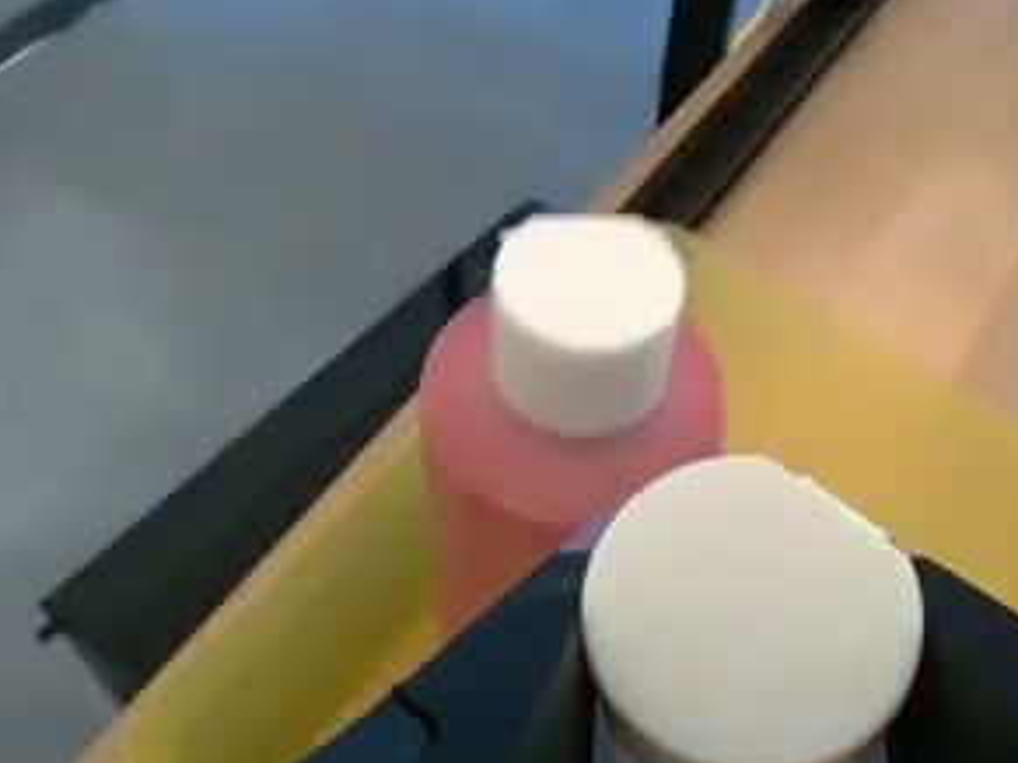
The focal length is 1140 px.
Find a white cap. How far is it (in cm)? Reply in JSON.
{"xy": [750, 589], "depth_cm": 8.9}
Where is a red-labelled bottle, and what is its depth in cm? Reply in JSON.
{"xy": [571, 383], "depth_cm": 16.0}
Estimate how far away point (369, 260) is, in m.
1.484
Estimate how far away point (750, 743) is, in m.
0.082
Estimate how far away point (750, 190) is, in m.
0.407
